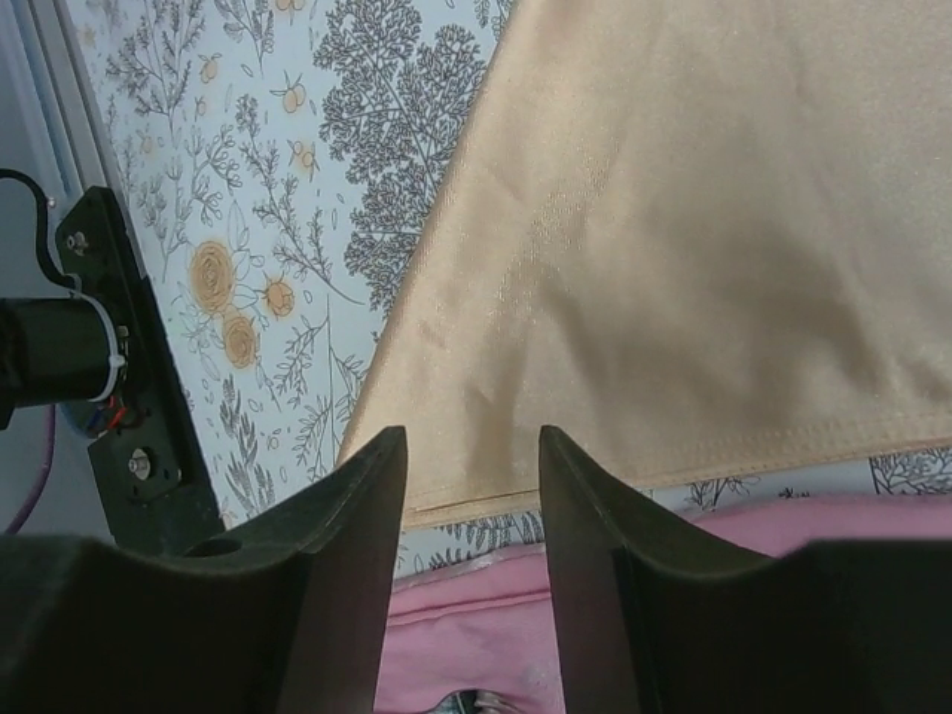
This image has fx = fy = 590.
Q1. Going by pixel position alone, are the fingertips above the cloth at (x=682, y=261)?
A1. Nope

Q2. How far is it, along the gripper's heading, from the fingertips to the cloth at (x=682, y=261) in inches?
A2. Roughly 2.5 inches

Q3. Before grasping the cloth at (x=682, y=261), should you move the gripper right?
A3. Yep

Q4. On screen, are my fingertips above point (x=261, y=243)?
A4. Nope

